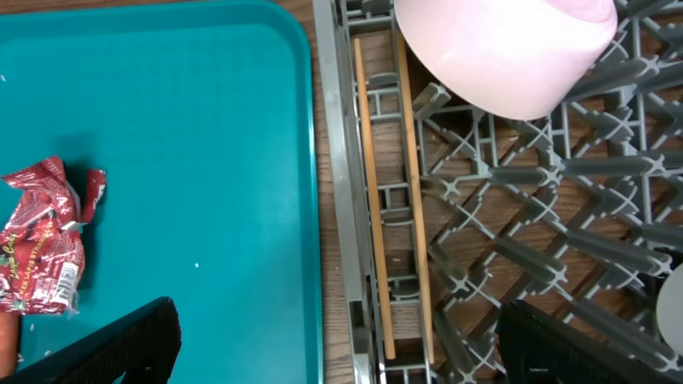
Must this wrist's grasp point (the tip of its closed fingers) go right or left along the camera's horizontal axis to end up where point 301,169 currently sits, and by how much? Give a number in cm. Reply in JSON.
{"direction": "left", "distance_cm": 2.9}

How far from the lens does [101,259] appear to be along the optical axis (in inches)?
11.76

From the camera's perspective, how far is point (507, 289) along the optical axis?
0.275 metres

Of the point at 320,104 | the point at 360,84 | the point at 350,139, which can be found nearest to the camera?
the point at 350,139

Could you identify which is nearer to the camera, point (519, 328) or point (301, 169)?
point (519, 328)

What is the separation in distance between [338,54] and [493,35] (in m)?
0.076

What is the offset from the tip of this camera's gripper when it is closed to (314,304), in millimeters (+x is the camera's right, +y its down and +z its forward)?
(-19, 56, 182)

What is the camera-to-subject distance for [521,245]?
0.237 m

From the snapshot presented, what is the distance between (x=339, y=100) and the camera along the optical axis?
0.579ft

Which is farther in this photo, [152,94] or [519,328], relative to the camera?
[152,94]

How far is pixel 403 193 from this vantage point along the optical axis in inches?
10.52

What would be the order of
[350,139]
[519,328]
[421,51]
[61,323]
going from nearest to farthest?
[519,328] → [421,51] → [350,139] → [61,323]

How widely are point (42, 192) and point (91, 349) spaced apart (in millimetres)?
286

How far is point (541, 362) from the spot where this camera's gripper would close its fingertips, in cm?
4.9

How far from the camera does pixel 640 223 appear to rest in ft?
0.816

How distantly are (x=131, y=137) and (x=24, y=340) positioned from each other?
21.0cm

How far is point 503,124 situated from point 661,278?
0.150 meters

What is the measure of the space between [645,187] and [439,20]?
0.206 meters

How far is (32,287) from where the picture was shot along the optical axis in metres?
0.276

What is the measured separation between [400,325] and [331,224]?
9.9 cm

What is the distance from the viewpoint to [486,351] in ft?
0.816

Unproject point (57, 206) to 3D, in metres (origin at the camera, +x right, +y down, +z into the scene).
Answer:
(-0.226, 0.013, 0.275)

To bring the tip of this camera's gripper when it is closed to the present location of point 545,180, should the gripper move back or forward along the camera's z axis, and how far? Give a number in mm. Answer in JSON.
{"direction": "forward", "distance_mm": 79}

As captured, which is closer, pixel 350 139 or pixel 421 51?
pixel 421 51

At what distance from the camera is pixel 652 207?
255 millimetres

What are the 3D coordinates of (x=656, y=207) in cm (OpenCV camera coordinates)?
(23.6, 1.3, 25.4)

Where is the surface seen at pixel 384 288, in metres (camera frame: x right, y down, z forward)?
(0.035, 0.073, 0.258)
